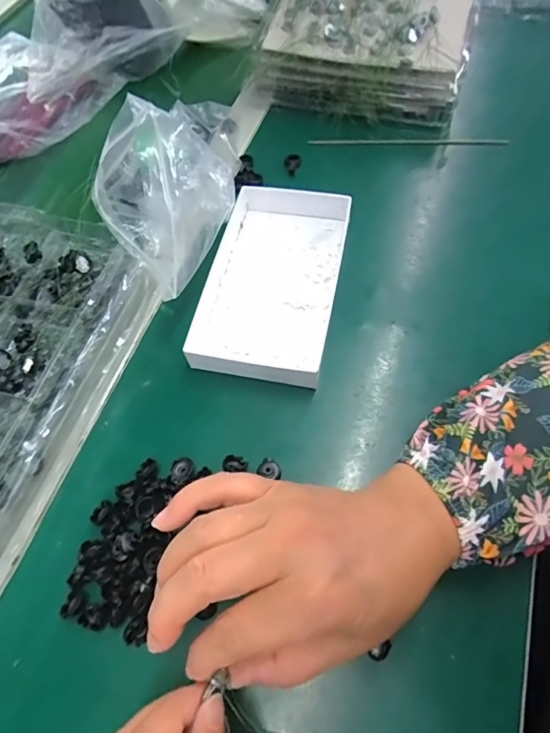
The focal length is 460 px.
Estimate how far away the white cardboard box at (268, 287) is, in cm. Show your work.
Edges: (287, 189), (248, 378)
Actual span: about 15.6 cm
Span in pixels = sqrt((287 - 248)^2 + (378 - 189)^2) = 193 px
Distance from the camera = focal length * actual span / span in pixels = 460 * 15.6 / 193 = 37.2 cm
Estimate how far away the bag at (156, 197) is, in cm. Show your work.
Edges: (177, 100), (177, 297)
Actual span: about 14.7 cm
Span in pixels = 297 - 100 = 197 px
Distance from the camera = focal length * actual span / span in pixels = 460 * 14.7 / 197 = 34.3 cm
